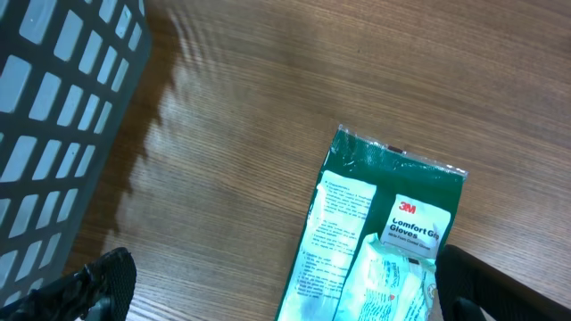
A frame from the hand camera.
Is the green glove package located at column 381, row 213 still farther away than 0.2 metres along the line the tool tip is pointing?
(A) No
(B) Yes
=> (A) No
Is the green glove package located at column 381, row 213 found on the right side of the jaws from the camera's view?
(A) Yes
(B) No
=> (A) Yes
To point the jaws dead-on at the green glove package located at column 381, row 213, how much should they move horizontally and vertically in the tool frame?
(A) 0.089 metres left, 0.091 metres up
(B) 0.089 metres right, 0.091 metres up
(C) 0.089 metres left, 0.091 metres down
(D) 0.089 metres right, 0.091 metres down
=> (D) 0.089 metres right, 0.091 metres down
